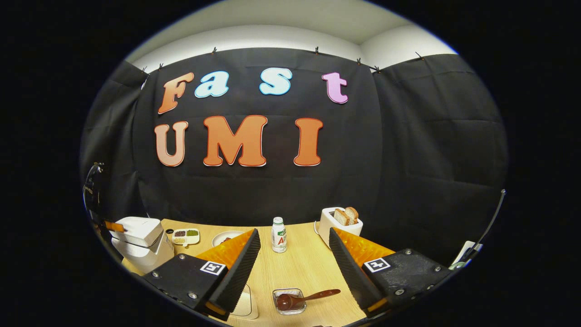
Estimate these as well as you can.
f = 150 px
Operator: Does the spot at pixel column 265, row 240 fall at a range of less than 48cm from the camera? Return a boolean.
Robot: False
Operator: The spot at pixel column 224, row 188 and the small bottle seen at column 279, row 234: which of them is farther from the lens?
Robot: The spot at pixel column 224, row 188.
Operator: Let me know the depth of the spot at pixel column 263, row 148.
Robot: 81.3cm.
Operator: From where this photo was taken, how far away is the table seen at column 295, row 268?
Robot: 41.5cm.
Operator: How far off is the table seen at column 295, row 268 from the small bottle seen at column 279, row 234?
Robot: 16.9cm.
